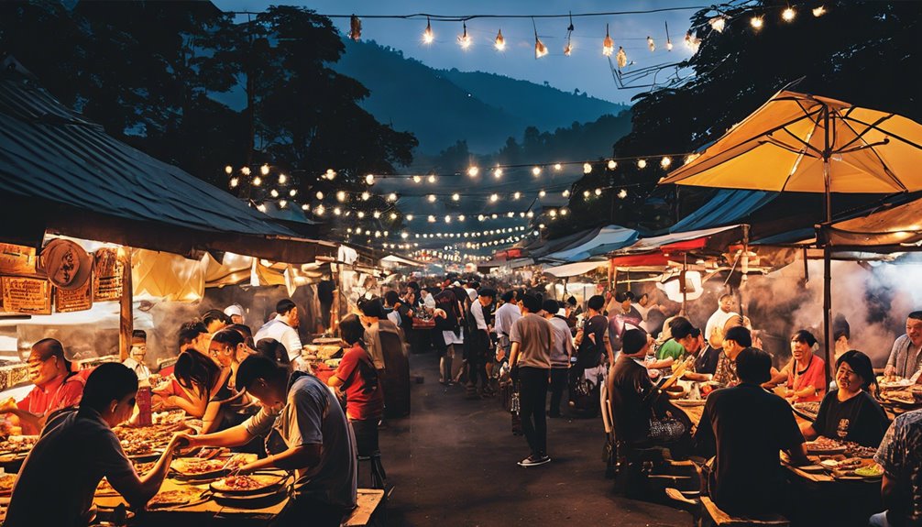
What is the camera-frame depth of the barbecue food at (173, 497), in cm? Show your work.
Opposite edges: (150, 502), (204, 495)
Physical span across the line of sight ≈ 37.8 cm
Apparent span = √((204 - 150)² + (502 - 495)²) = 54 px
Focal length ≈ 610 px
Depth = focal length × physical span / apparent span = 610 × 37.8 / 54 = 427.0 cm
